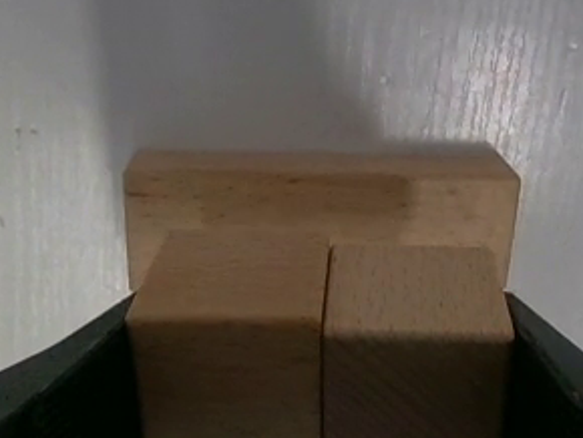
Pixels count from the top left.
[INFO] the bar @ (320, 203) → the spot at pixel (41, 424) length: 9.3 cm.
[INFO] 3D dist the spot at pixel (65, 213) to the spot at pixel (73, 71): 3.4 cm.
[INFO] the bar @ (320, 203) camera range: 17.6 cm.
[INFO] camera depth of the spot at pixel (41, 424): 9.4 cm.
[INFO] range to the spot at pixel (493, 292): 12.8 cm.
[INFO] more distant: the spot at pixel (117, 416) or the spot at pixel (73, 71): The spot at pixel (73, 71).
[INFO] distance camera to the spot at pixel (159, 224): 17.7 cm.
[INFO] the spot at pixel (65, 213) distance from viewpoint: 19.0 cm.
